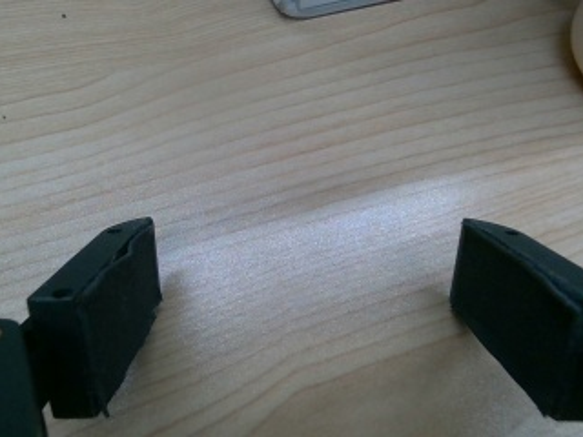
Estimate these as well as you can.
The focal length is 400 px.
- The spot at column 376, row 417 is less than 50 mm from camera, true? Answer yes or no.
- No.
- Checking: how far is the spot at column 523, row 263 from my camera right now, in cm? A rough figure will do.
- Approx. 7 cm.
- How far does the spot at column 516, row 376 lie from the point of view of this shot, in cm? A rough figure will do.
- Approx. 8 cm.
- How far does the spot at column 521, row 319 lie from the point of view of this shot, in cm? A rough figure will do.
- Approx. 7 cm.
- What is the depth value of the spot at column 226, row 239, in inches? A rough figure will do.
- Approx. 4 in.
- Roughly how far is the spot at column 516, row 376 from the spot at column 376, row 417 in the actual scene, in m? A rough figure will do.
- Approx. 0.03 m.
